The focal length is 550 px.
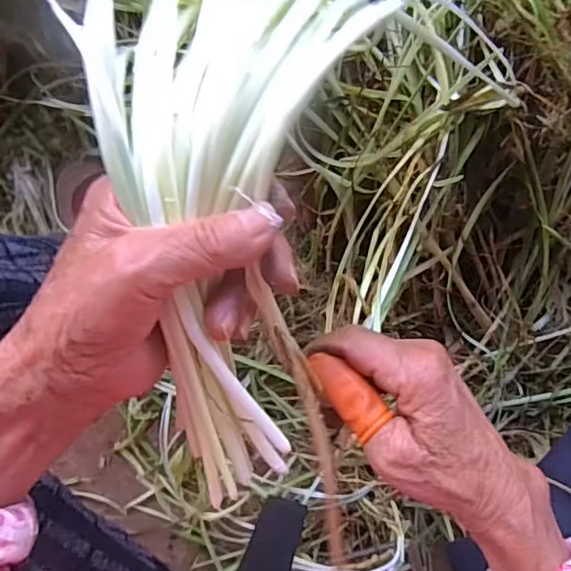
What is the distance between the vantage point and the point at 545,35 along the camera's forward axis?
35.3cm

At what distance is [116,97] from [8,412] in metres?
0.113

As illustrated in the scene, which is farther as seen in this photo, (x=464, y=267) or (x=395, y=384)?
(x=464, y=267)

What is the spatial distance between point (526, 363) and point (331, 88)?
1.098 ft

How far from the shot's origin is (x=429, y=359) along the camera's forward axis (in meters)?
0.237

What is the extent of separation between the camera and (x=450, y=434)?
23.4 centimetres

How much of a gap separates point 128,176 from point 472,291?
1.205 feet

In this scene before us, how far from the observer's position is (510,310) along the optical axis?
474 millimetres

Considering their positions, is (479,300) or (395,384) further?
(479,300)

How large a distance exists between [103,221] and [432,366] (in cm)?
14.4

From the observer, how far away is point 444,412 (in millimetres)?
234

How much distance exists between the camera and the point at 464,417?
0.776ft

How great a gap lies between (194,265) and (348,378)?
0.310 ft

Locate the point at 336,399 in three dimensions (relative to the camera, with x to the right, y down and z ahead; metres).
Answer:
(0.025, 0.050, 0.249)

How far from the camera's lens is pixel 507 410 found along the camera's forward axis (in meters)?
0.541

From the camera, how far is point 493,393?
1.618ft

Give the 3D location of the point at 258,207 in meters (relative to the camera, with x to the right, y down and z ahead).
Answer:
(-0.008, -0.029, 0.201)

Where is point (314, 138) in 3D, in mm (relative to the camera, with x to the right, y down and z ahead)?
(27, -120, 436)

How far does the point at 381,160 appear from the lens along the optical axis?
40.5cm

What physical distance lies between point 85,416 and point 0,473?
31 mm
